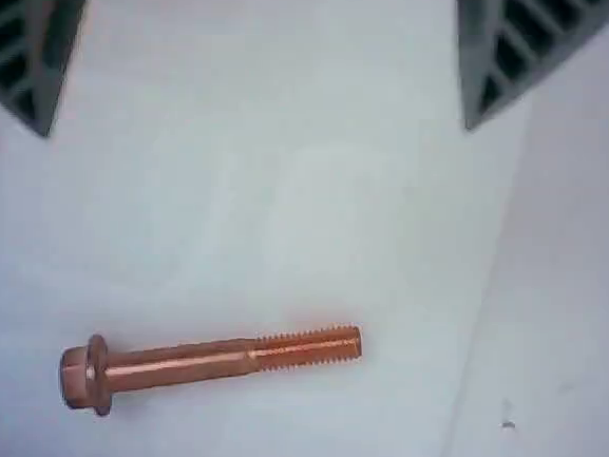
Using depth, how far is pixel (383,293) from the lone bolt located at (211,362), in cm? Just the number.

9.7

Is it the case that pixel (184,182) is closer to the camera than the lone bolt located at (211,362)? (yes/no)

No

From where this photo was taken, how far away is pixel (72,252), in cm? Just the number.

27.5

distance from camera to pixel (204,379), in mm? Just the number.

243

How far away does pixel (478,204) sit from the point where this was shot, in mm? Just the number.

267

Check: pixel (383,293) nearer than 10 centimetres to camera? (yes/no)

No

